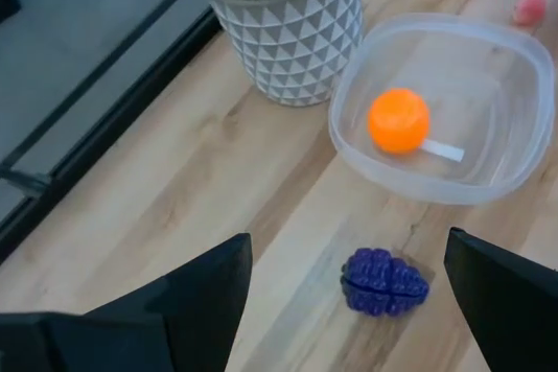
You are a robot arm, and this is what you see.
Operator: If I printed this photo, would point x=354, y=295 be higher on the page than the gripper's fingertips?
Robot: No.
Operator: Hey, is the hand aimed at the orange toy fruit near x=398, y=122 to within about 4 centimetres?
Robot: No
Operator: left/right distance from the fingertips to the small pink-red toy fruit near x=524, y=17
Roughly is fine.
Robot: Relative to the jaws, the side-to-side position of the small pink-red toy fruit near x=524, y=17 is 20 centimetres right.
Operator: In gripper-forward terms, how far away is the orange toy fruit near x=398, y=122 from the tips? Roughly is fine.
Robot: The forward offset of the orange toy fruit near x=398, y=122 from the gripper's fingertips along the approach axis is 18 centimetres.
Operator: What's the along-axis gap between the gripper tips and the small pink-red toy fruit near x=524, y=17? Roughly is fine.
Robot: The along-axis distance from the fingertips to the small pink-red toy fruit near x=524, y=17 works out to 28 centimetres.
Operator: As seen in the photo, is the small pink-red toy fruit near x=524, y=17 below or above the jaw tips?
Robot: In the photo, the small pink-red toy fruit near x=524, y=17 is above the jaw tips.
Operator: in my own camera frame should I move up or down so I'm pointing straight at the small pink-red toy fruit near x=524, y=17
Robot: In the camera picture, the vertical way to aim at the small pink-red toy fruit near x=524, y=17 is up.
